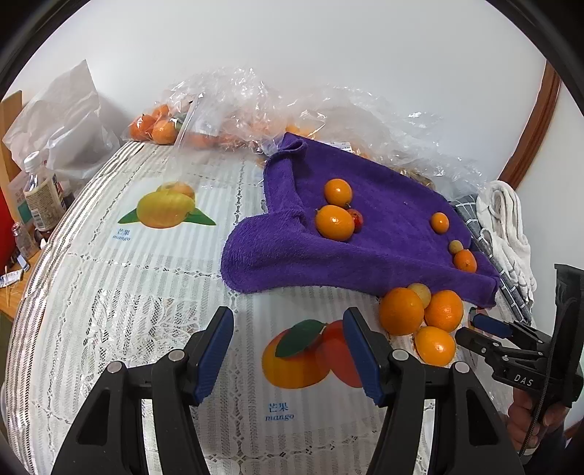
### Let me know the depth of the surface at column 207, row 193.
Around 206 millimeters.

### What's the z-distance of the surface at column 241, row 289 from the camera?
Around 146 millimeters.

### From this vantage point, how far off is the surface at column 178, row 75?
Around 274 millimeters.

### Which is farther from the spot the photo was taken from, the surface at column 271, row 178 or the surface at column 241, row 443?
The surface at column 271, row 178.

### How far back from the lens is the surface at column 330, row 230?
Around 191 millimeters.

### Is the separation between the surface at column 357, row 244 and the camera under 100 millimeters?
No.

